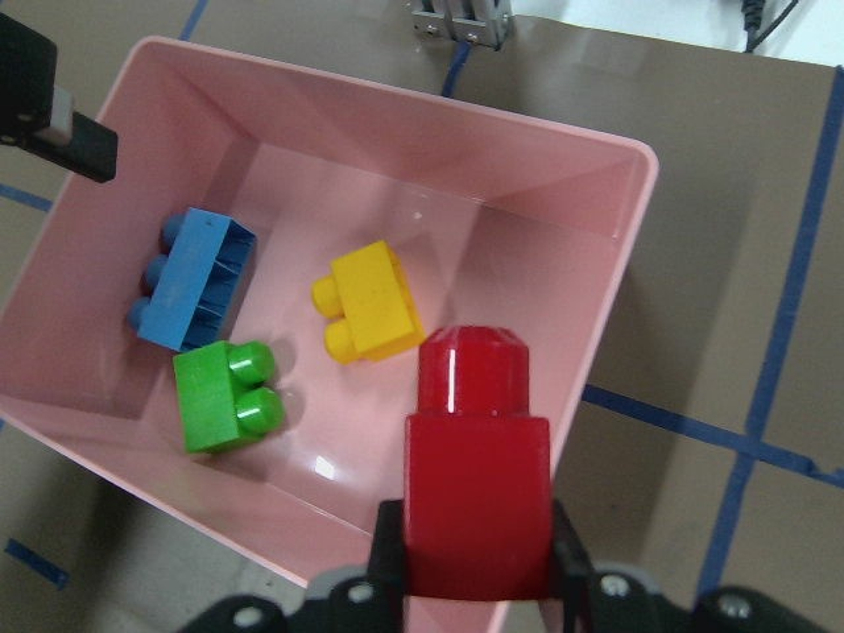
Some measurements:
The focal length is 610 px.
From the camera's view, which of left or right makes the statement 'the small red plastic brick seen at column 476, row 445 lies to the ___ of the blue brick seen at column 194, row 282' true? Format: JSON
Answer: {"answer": "right"}
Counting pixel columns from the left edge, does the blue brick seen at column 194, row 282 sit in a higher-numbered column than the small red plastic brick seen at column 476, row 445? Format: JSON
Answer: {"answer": "no"}
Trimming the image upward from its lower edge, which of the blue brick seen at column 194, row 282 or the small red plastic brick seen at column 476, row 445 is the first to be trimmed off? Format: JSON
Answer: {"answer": "the small red plastic brick"}
